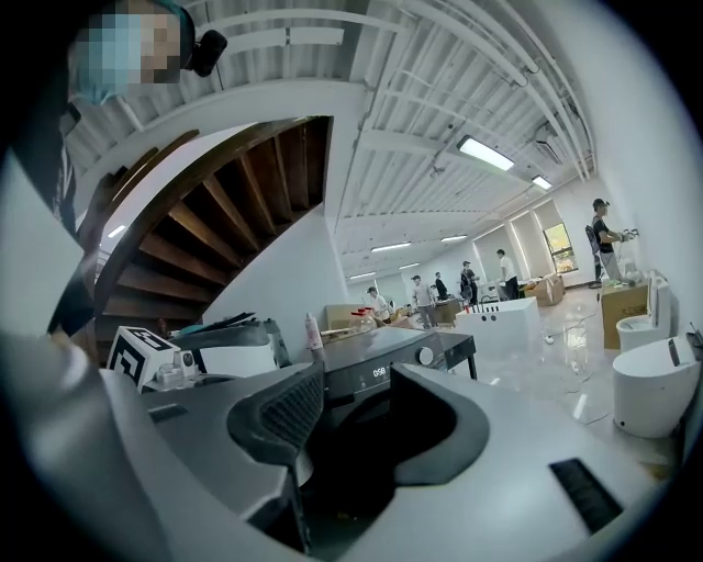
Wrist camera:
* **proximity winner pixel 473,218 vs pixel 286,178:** Pixel 286,178
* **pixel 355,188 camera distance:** 2.22 m
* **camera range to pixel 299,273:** 1.97 m
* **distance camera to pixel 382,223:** 3.36 m
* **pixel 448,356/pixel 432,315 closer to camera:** Pixel 448,356
